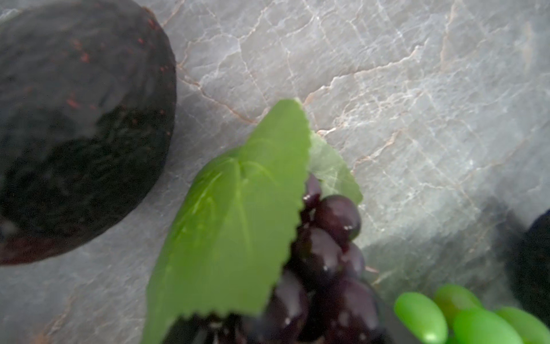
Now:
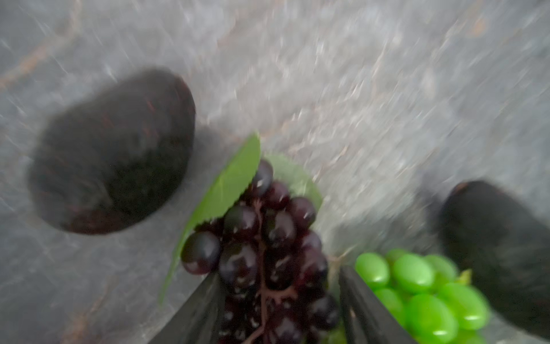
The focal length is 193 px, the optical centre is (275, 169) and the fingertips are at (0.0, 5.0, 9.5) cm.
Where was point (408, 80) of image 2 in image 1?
[497, 36]
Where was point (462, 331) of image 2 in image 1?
out of view
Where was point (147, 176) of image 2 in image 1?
[87, 180]
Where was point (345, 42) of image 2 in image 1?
out of view
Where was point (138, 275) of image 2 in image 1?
[108, 291]
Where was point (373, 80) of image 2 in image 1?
[446, 34]
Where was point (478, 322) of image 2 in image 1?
out of view
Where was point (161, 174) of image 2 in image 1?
[113, 173]
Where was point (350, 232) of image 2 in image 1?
[388, 252]
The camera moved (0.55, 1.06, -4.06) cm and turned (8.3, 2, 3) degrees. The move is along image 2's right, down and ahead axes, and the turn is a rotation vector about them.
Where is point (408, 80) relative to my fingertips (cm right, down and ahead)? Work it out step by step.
Match in image 1: (497, 36)
Lens distortion: small
Corrected for the turn = (497, 36) rotated by (-8.3, -2, -3) degrees = (459, 68)
Disparity in x = 459 − 408 = 51 px
Pixels from centre = 459 − 275 = 184 px
Depth = (focal length × move right − pixels from centre × move ahead) / disparity = (193 × 0.55 − 184 × (-4.06)) / 51 = (106.15 − (-747.04)) / 51 = 853.19 / 51 = 16.7 cm
Right of the camera ≈ 11.5 cm
Down from the camera ≈ -7.2 cm
Offset = (right, down, depth) − fingertips = (11.5, -7.2, 16.7) − (0.0, 5.0, 9.5) = (11.5, -12.2, 7.2) cm
If I closed now, would that point be between the fingertips? no
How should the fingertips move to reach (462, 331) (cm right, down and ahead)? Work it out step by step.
Match in image 1: out of view, so can't triangulate
Depth ≈ 8.0 cm
Right of the camera ≈ 7.8 cm
Down from the camera ≈ 6.3 cm
Offset = (right, down, depth) − fingertips = (7.8, 6.3, 8.0) − (0.0, 5.0, 9.5) = (7.8, 1.3, -1.5) cm
If I closed now, would that point be between the fingertips? no
